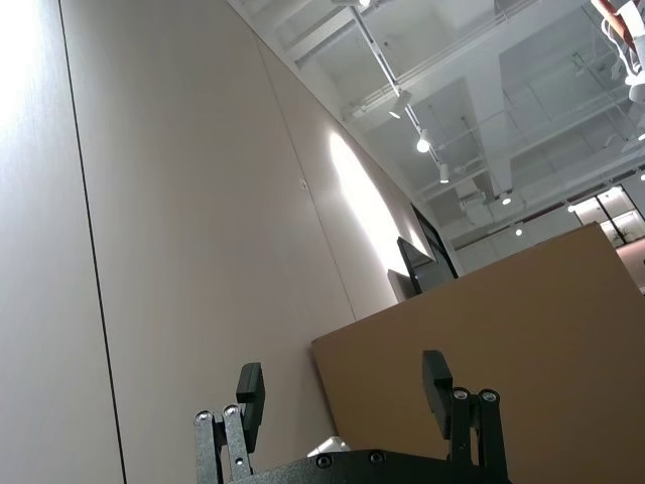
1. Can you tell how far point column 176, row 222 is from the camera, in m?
It's about 0.17 metres away.
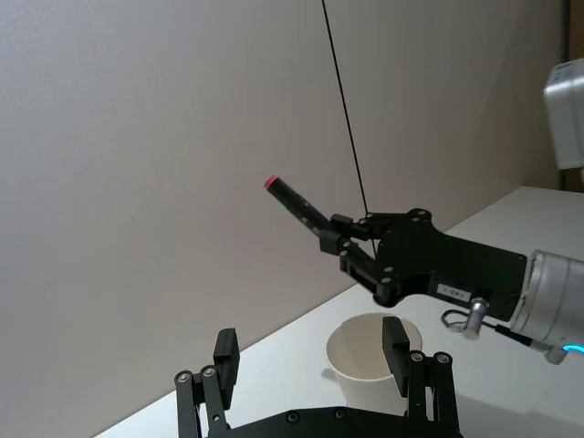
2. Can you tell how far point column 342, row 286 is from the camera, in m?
It's about 0.55 metres away.
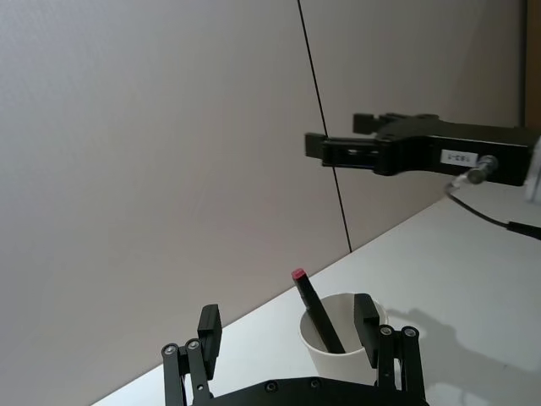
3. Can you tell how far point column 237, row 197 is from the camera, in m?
It's about 0.46 metres away.
